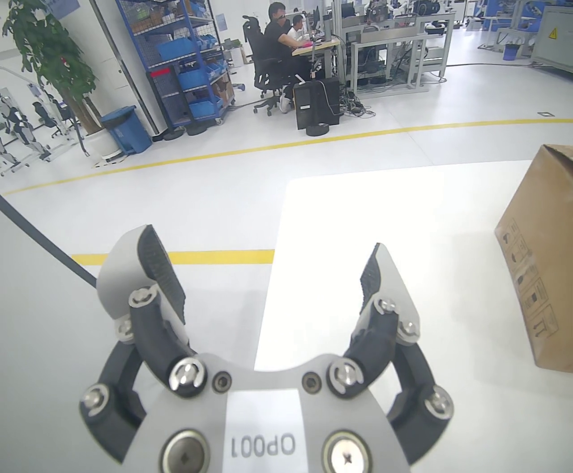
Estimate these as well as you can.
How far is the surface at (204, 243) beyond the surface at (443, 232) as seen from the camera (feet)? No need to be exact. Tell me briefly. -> 3 ft behind.
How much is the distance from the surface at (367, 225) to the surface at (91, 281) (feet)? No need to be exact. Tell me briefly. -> About 2 ft.
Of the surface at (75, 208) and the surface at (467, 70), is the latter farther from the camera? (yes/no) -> yes
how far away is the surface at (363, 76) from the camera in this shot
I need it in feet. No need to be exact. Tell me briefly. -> It's 11 ft away.
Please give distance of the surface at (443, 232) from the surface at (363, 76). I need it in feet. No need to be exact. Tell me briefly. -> Straight line: 13 ft.
